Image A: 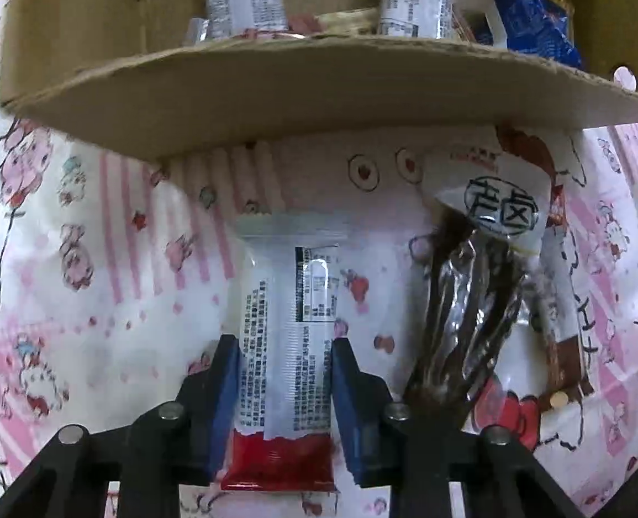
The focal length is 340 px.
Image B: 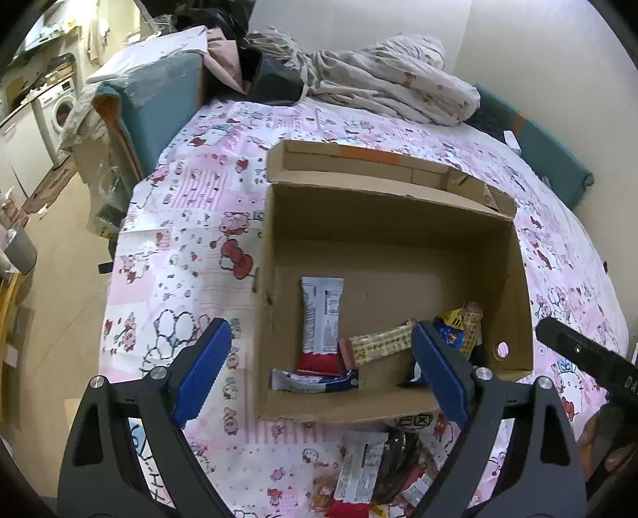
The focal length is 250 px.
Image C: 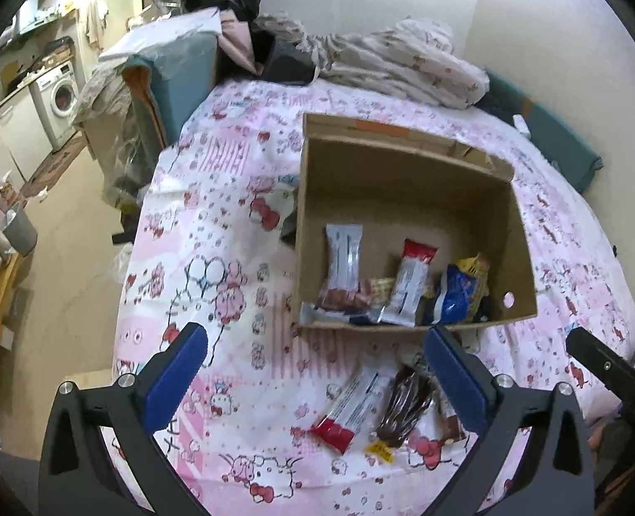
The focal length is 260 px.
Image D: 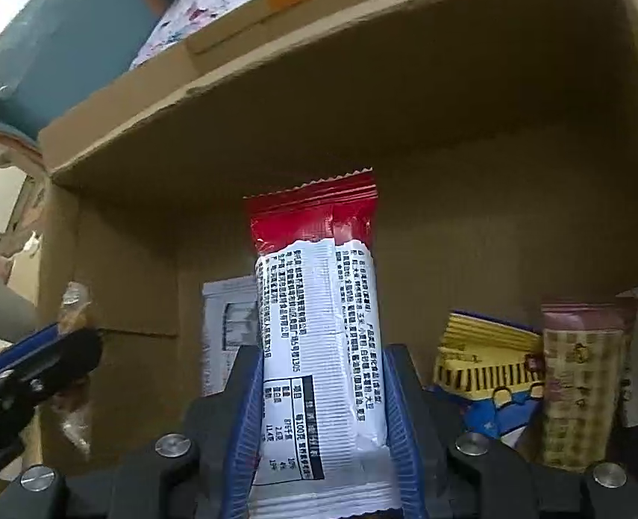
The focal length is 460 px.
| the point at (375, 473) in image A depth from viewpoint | 6.5 cm |
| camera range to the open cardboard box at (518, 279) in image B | 21.5 cm |
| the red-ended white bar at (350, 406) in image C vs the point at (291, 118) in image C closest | the red-ended white bar at (350, 406) in image C |
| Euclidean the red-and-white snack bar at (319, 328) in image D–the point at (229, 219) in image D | 17.5 cm |
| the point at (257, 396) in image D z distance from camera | 10.5 cm |
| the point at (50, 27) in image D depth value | 50.0 cm |
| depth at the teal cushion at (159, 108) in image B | 35.2 cm |
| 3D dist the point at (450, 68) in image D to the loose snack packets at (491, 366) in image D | 10.7 cm |
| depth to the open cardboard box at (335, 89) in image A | 7.8 cm |
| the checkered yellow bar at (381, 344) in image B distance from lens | 25.1 cm |
